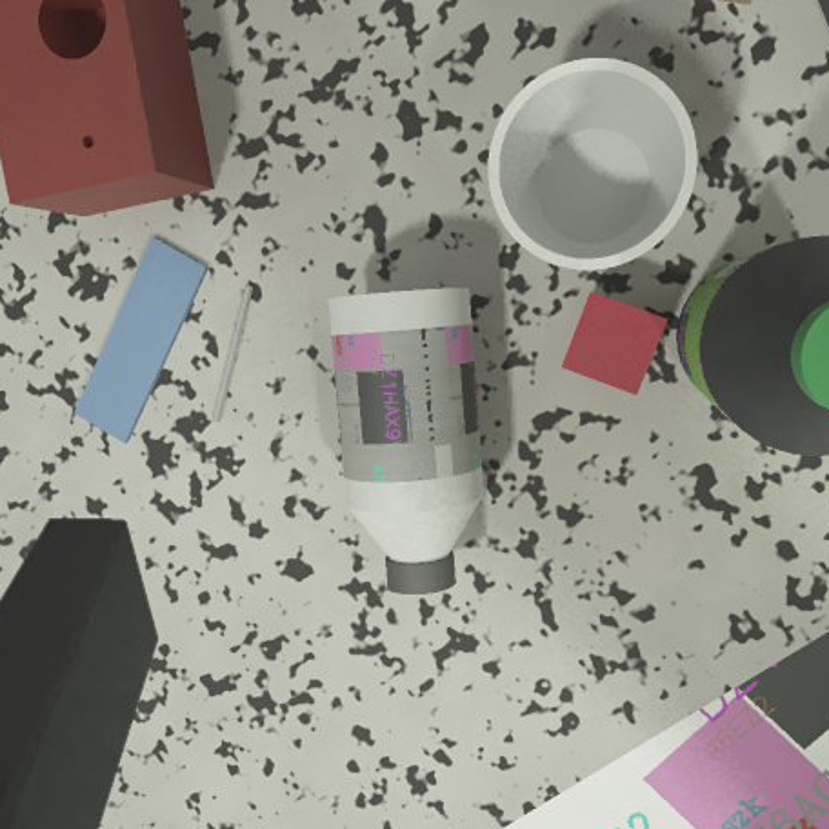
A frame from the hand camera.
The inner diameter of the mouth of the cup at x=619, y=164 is 6.6 centimeters.
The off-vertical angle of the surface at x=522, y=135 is 8 degrees.
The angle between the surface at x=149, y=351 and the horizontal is 0 degrees.
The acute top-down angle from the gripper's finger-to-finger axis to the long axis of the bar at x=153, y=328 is 62 degrees.
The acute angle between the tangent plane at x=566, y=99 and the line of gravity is 9 degrees.
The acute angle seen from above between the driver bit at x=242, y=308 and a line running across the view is 74 degrees.
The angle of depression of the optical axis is 77 degrees.
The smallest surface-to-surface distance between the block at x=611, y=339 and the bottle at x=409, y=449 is 3.6 centimeters.
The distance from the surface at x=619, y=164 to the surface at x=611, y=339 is 7.7 centimeters.
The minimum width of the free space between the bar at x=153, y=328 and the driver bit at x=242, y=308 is 2.0 centimeters.
